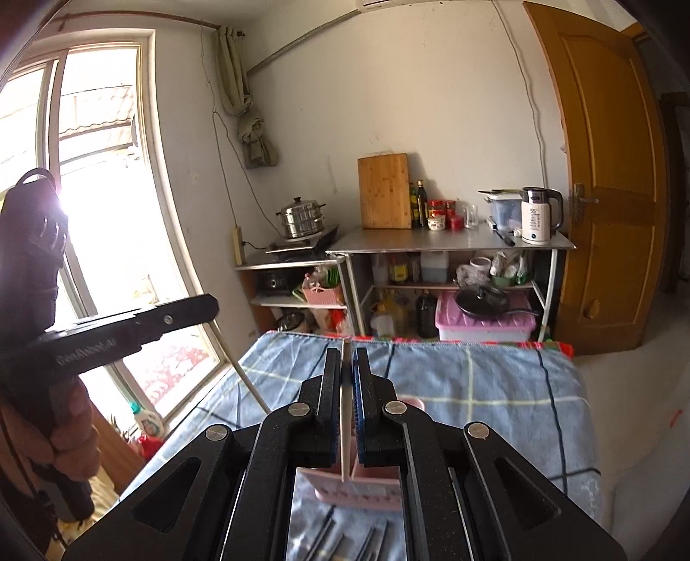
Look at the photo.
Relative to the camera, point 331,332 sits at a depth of 177.0 centimetres.
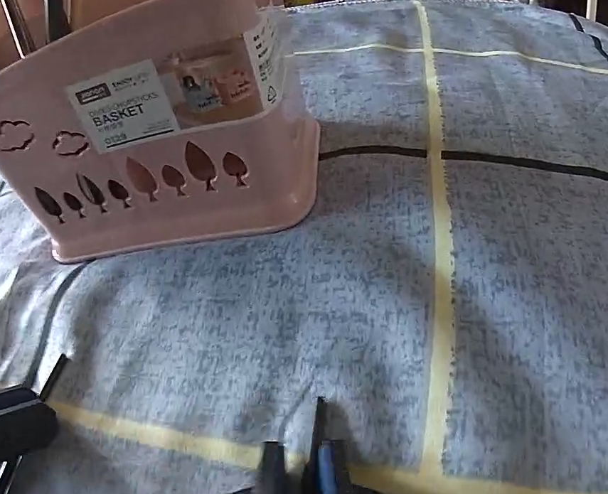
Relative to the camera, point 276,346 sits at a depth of 14.7 centimetres.
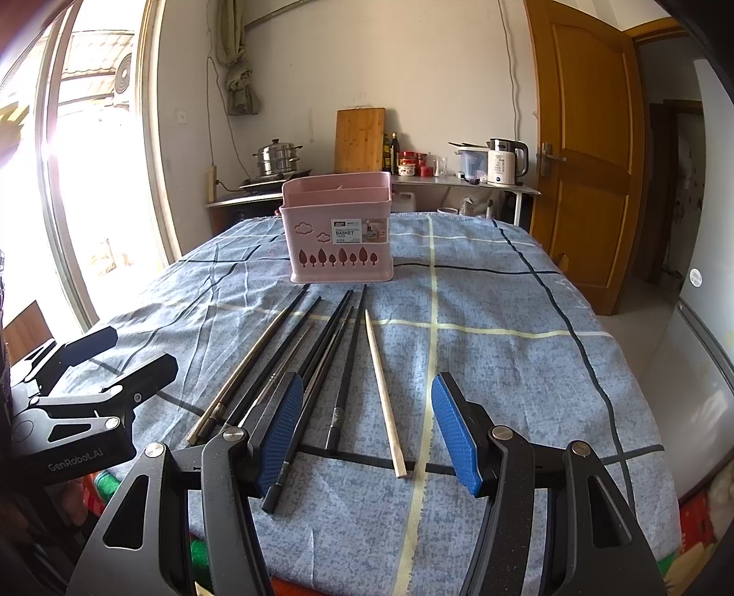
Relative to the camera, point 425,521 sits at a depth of 12.6 centimetres.
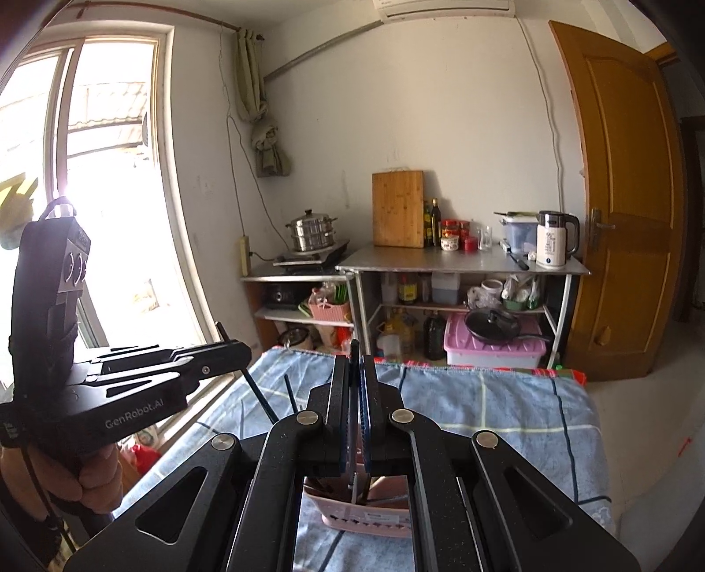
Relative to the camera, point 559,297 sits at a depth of 106.4 centimetres.
